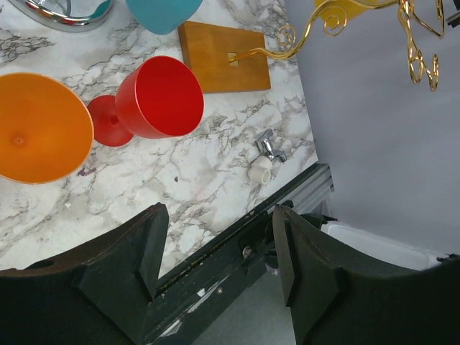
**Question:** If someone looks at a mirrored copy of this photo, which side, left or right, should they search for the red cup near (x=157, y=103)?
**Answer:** right

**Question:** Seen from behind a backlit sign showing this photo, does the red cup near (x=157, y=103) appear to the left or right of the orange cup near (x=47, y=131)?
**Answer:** left

